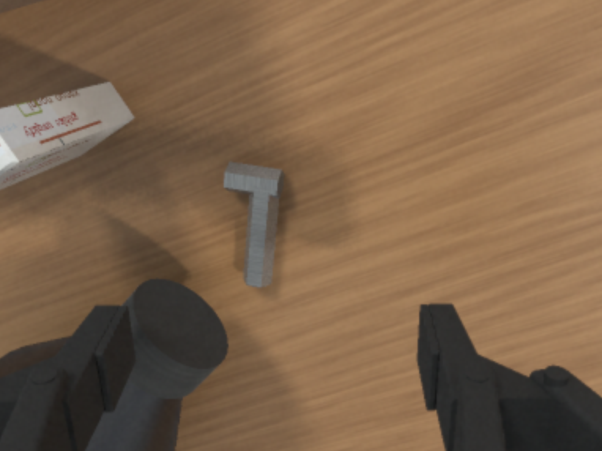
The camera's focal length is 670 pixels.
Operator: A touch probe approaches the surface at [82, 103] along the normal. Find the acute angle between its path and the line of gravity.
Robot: 90 deg
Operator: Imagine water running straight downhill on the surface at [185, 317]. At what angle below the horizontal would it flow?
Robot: 90 deg
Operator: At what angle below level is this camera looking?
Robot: 67 deg
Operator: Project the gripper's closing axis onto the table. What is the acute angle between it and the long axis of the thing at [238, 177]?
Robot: 83 deg
